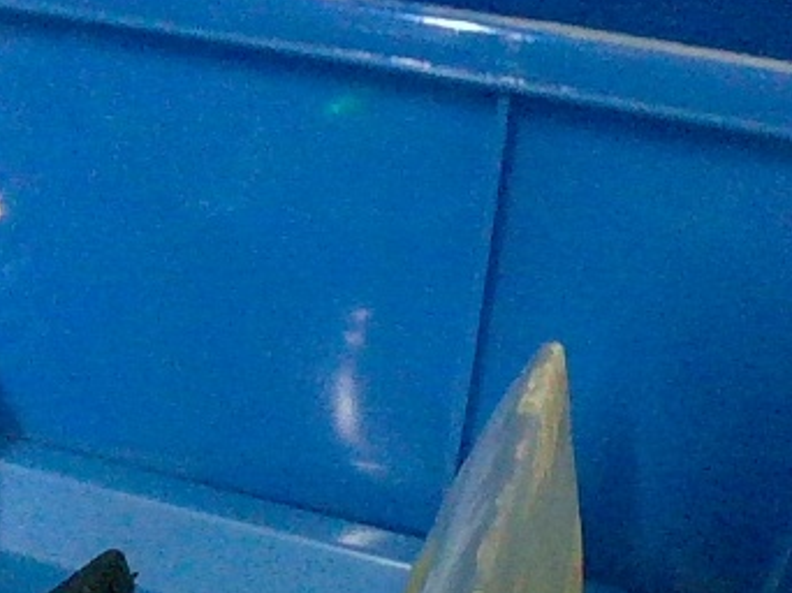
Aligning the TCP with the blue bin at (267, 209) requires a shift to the left.
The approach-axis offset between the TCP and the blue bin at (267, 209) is 16 centimeters.
